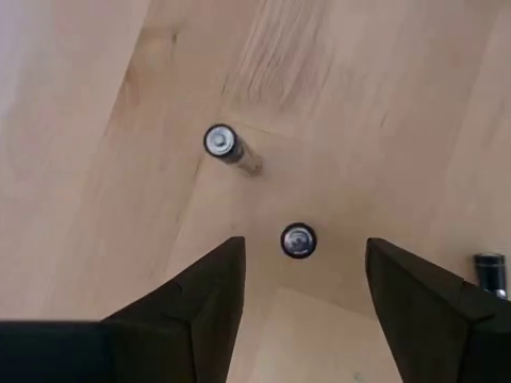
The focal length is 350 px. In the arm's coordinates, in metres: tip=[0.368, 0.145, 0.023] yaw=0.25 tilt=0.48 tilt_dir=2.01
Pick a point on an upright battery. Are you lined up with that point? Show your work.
Upright battery: pixel (298, 242)
Going straight down, the gripper lands at: (311, 255)
Offset right in the image ≈ -0.003 m
Offset up in the image ≈ 0.004 m
Image right, in the arm's axes = (cos(yaw), sin(yaw)) = (cos(0.25), sin(0.25)) = (0.969, 0.247)
Image up, in the arm's axes = (-sin(yaw), cos(yaw)) = (-0.247, 0.969)
Move = offset right × image right + offset up × image up = -0.003 × (0.969, 0.247) + 0.004 × (-0.247, 0.969) = (-0.004, 0.003) m
Goal = tip + move = (0.368, 0.145) + (-0.004, 0.003) = (0.364, 0.148) m
Distance to move = √((-0.004)² + 0.003²) = 0.005 m
Lined up (within 0.02 m)? 0.005 < 0.02, so yes
